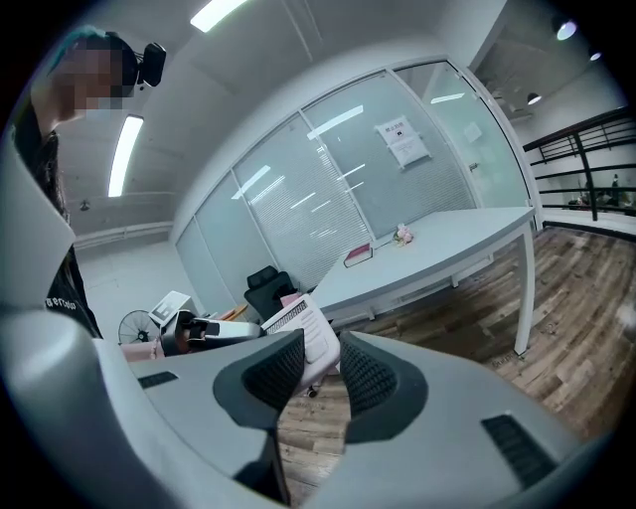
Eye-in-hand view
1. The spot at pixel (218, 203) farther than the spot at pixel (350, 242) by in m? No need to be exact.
0.4
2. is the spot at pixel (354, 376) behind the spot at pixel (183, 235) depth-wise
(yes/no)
No
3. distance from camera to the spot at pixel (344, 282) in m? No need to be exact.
0.7
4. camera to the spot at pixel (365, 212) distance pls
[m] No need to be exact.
1.4
